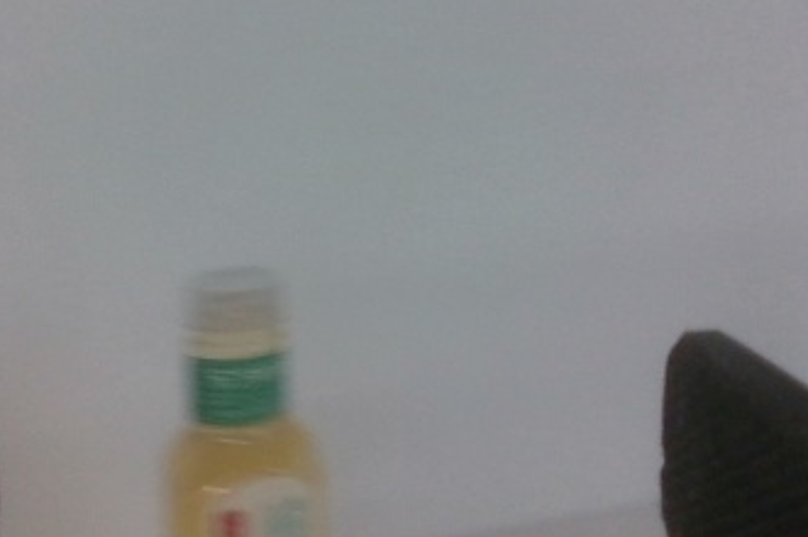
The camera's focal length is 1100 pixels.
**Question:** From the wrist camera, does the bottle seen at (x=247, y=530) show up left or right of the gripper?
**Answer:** Left

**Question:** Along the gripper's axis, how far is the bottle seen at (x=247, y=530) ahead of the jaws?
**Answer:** 10.2 in

